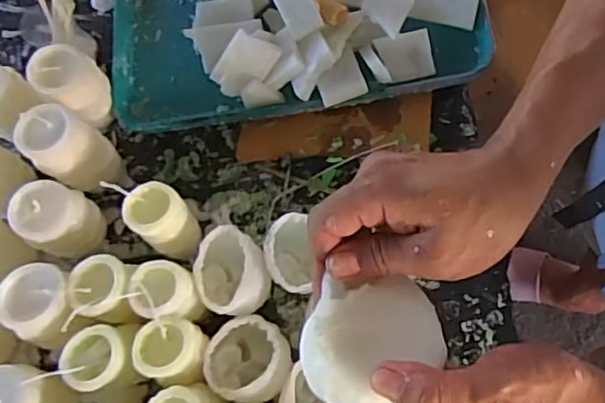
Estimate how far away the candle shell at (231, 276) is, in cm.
59.5
